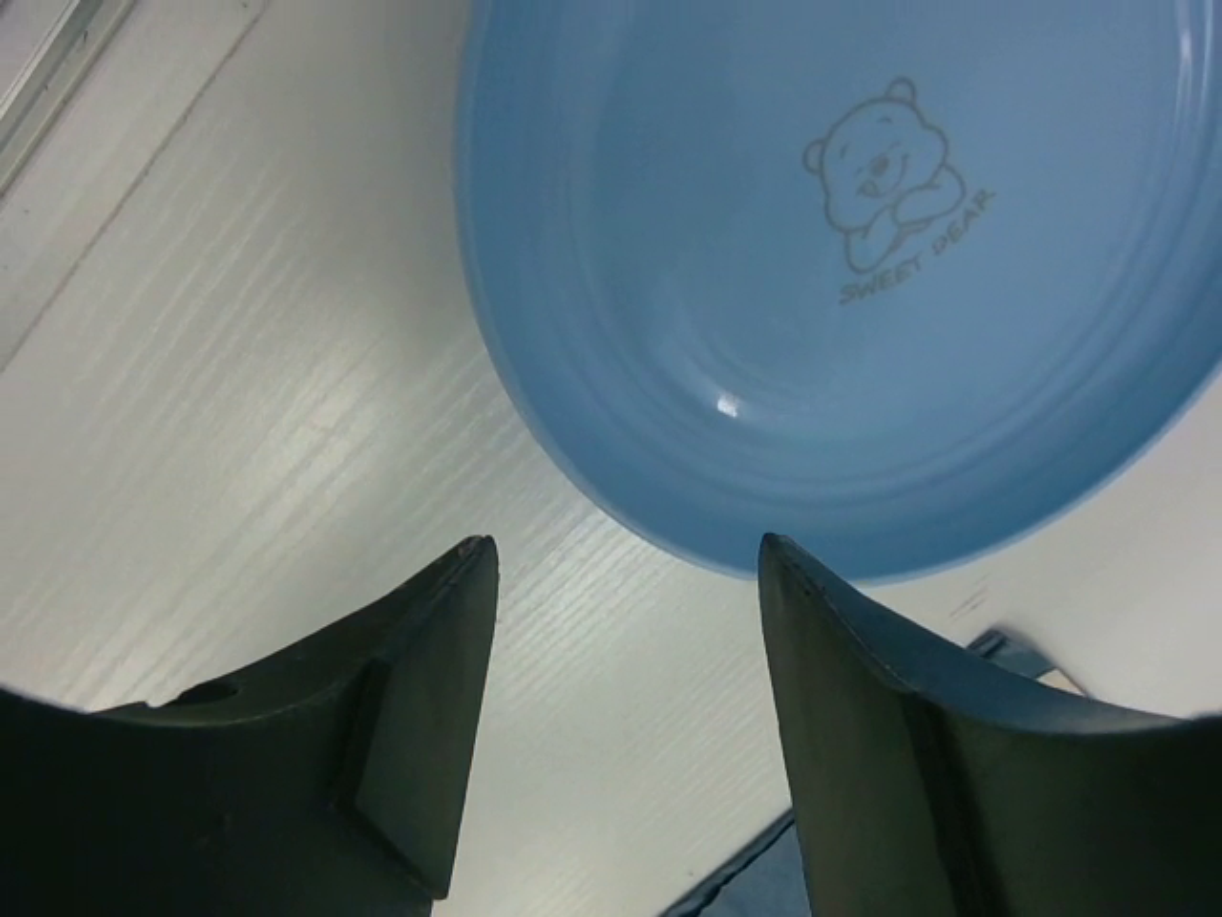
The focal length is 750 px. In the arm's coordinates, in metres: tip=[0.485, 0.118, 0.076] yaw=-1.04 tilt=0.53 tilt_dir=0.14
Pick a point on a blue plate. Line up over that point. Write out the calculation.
Blue plate: pixel (854, 277)
Spot straight below the gripper: (600, 495)
Error right in the image: about 0.071 m
Error up in the image: about 0.044 m
Image right, in the arm's axes = (cos(yaw), sin(yaw)) = (cos(-1.04), sin(-1.04)) = (0.506, -0.862)
Image up, in the arm's axes = (-sin(yaw), cos(yaw)) = (0.862, 0.506)
Move = error right * image right + error up * image up = 0.071 * (0.506, -0.862) + 0.044 * (0.862, 0.506) = (0.074, -0.039) m
New position = tip + move = (0.485, 0.118) + (0.074, -0.039) = (0.559, 0.079) m
Distance to move = sqrt(0.074^2 + (-0.039)^2) = 0.084 m
Lined up already (within 0.02 m)? 0.084 >= 0.02, so no
